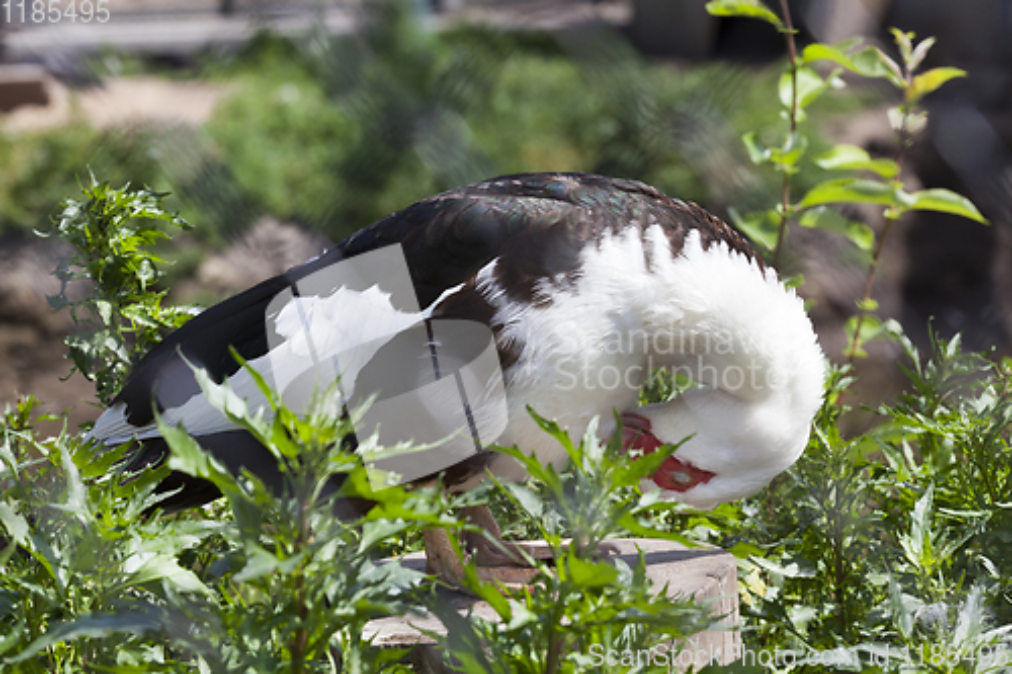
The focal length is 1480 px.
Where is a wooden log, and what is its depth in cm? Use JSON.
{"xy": [660, 571], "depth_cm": 102.5}
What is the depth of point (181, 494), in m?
0.989
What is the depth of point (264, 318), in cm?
101.7
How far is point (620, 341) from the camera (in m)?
0.974
